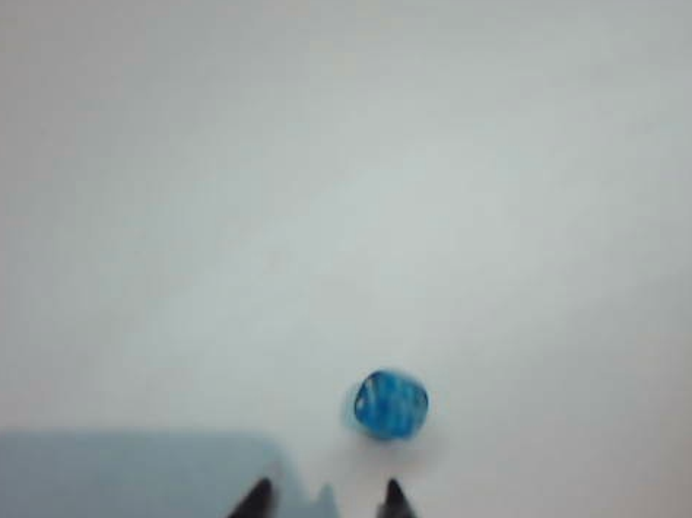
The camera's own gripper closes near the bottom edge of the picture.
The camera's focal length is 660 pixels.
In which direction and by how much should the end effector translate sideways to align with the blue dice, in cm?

right: 0.8

